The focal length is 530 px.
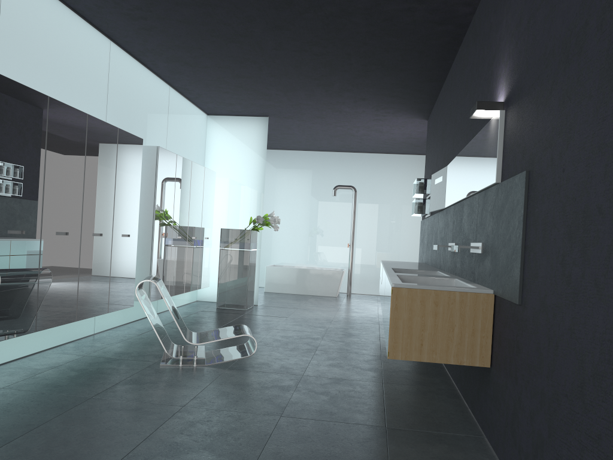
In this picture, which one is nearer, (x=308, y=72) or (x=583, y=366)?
(x=583, y=366)

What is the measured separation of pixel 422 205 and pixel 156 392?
5521 mm

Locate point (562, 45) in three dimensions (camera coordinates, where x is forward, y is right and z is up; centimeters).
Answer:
(270, 130, 100)

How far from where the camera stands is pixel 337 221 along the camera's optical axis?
1425 centimetres

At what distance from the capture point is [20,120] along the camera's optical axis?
15.0ft

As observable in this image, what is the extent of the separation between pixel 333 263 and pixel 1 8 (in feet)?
34.1

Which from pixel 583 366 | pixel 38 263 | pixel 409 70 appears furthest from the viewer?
pixel 409 70

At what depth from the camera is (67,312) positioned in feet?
18.0

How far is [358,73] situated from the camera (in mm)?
7585

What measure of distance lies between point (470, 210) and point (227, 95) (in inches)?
222

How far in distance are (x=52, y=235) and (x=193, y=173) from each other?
4.03m

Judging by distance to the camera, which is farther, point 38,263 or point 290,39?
point 290,39

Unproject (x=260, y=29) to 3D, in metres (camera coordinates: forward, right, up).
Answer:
(6.18, -0.53, 2.47)

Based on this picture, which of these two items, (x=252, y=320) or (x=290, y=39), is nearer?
(x=290, y=39)

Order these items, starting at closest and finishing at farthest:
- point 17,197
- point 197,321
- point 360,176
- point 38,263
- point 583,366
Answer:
1. point 583,366
2. point 17,197
3. point 38,263
4. point 197,321
5. point 360,176

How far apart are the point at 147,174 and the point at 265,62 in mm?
2283

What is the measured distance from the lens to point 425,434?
389 cm

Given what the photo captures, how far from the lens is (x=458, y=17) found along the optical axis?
18.3 feet

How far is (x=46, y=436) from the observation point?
3.44 metres

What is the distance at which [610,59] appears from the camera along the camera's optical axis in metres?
2.12

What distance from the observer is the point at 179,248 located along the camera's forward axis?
8556mm

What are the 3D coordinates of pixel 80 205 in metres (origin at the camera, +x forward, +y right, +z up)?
(5.60, -2.39, 0.38)

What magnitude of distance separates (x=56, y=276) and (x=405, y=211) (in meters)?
10.2
